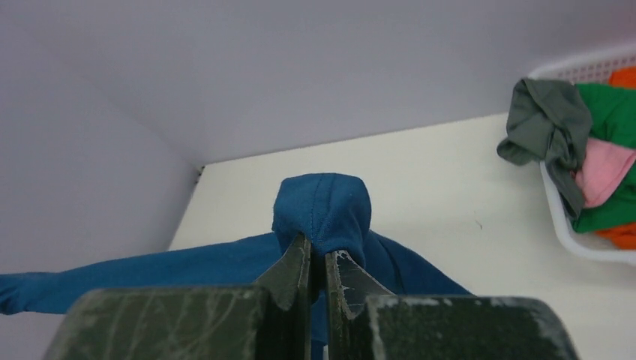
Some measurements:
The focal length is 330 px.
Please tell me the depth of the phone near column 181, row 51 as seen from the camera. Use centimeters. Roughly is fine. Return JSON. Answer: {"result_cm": null}
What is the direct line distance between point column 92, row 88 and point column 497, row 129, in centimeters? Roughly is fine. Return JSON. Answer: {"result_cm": 95}
